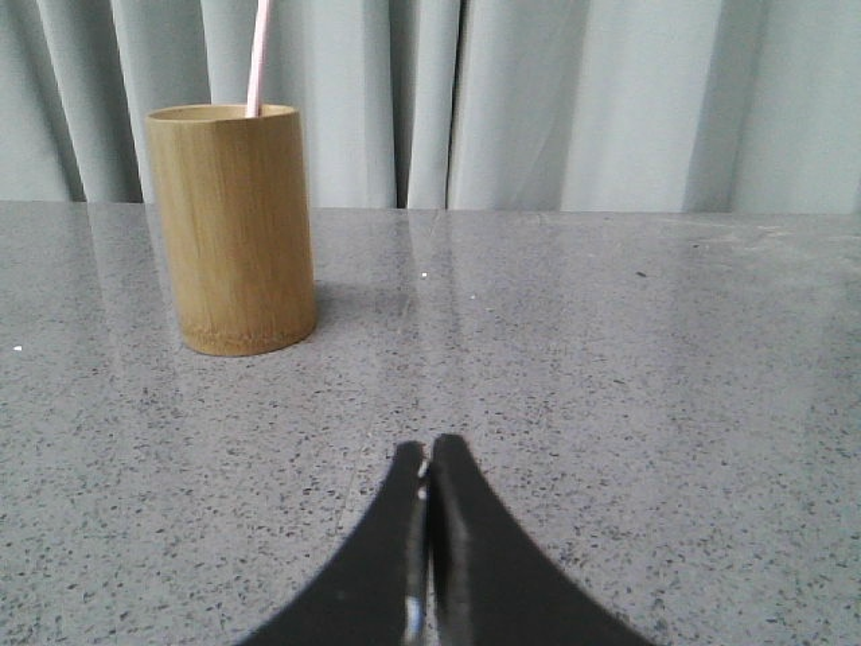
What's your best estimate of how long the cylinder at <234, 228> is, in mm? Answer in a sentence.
The object referred to as the cylinder at <234, 228> is roughly 147 millimeters long.
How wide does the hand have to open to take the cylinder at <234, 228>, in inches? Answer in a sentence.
The physical width of the cylinder at <234, 228> comes out to 2.9 inches.
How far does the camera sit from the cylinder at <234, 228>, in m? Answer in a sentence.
Seen from the camera, the cylinder at <234, 228> lies at a depth of 0.340 meters.
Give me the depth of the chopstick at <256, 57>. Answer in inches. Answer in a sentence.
From where the picture was taken, the chopstick at <256, 57> is about 15.0 inches away.
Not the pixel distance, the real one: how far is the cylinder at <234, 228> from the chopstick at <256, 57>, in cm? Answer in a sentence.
The cylinder at <234, 228> and the chopstick at <256, 57> sit about 11.1 centimeters from each other.
